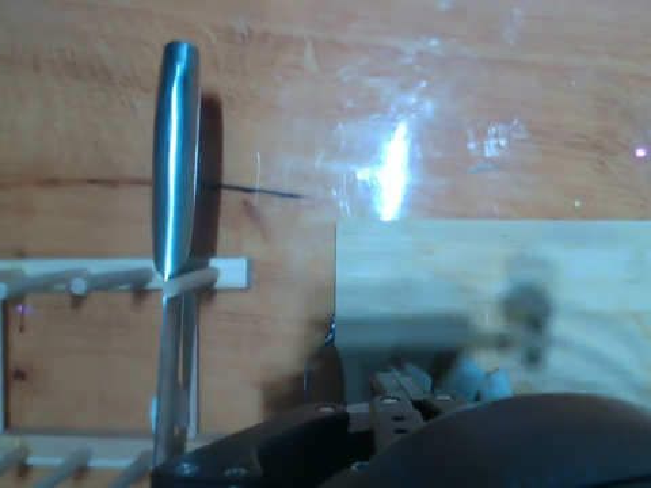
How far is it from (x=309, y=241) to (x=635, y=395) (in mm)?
213

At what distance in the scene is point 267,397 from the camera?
40.0 centimetres

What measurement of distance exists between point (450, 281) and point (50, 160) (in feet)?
0.903

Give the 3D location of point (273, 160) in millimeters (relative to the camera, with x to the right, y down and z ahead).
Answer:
(-34, -55, 400)

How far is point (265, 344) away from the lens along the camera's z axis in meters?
0.400

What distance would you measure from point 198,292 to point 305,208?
0.090 meters

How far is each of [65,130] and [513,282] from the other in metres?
0.306

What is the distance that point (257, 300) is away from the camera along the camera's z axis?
1.313 ft

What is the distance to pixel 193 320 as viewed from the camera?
395mm

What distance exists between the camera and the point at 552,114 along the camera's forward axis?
0.391 meters

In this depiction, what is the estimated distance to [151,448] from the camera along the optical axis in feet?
1.297

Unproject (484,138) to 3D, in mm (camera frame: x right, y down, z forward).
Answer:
(100, -66, 393)

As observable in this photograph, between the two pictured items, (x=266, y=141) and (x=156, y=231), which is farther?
(x=266, y=141)

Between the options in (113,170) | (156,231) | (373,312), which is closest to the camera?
(156,231)

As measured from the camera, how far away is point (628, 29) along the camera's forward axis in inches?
15.32

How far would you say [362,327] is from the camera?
0.380 metres

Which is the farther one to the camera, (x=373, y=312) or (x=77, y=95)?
(x=77, y=95)

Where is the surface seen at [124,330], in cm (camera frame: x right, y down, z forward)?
(-13.5, 5.8, 40.6)

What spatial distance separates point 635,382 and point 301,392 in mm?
199

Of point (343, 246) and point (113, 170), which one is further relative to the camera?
point (113, 170)

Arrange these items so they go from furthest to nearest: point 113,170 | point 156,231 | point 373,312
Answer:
1. point 113,170
2. point 373,312
3. point 156,231

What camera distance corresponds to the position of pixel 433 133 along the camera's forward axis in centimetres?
39.5

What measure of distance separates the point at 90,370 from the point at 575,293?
314mm
